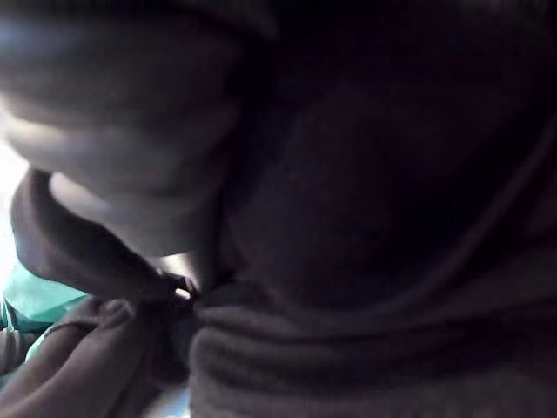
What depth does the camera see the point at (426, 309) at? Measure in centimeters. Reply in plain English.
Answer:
From the lens, the point at (426, 309) is about 7.3 cm away.
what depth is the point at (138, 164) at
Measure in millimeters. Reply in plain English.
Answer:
The z-distance from the camera to the point at (138, 164) is 61 mm.
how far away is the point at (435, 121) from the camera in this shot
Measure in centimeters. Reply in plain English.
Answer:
The estimated depth of the point at (435, 121) from the camera is 6.9 cm.
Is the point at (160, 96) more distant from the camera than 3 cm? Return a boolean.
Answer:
True
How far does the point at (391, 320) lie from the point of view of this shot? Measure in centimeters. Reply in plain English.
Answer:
In camera coordinates, the point at (391, 320) has a depth of 7.4 cm.
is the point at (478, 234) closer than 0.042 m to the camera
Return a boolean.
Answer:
False
